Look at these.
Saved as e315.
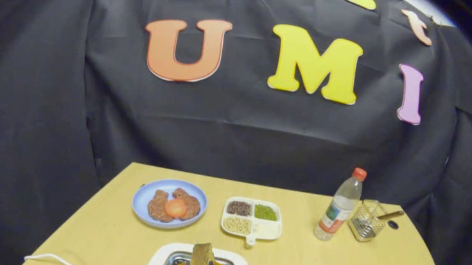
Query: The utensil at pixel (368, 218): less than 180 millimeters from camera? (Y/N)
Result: N
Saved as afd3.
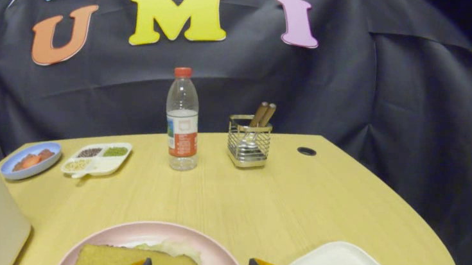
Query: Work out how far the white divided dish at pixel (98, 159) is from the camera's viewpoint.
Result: about 407 millimeters
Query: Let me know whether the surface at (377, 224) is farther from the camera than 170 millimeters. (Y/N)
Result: Y
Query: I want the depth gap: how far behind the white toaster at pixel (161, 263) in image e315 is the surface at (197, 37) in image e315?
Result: about 514 millimeters
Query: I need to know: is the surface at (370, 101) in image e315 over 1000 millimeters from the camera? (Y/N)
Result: N
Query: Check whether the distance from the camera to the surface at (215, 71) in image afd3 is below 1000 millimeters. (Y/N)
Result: Y
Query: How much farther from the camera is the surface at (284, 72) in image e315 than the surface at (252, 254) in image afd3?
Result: 515 millimeters
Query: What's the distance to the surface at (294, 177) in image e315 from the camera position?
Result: about 818 millimeters
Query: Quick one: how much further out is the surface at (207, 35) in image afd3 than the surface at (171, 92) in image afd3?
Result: about 321 millimeters
